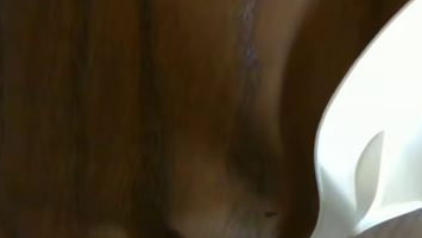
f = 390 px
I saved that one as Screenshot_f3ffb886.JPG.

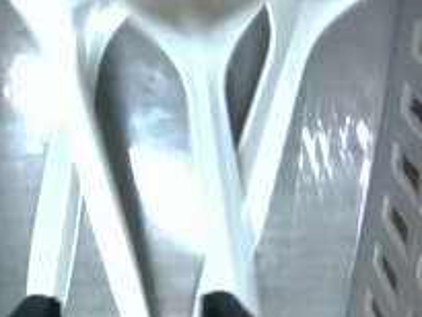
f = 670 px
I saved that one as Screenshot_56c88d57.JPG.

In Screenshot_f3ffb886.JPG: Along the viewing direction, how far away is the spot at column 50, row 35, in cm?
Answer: 7.7
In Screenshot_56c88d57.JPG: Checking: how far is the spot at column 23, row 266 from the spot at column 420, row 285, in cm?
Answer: 9.4
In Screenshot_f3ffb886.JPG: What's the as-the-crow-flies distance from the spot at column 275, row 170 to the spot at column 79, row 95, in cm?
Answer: 4.4
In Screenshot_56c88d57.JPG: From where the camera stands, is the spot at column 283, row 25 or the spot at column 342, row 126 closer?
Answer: spot at column 283, row 25
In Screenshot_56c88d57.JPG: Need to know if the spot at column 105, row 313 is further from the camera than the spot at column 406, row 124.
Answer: yep
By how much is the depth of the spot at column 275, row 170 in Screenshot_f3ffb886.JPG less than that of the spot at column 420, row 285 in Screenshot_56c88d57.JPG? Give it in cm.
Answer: 5.6
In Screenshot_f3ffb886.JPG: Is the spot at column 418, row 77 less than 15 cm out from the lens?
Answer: yep
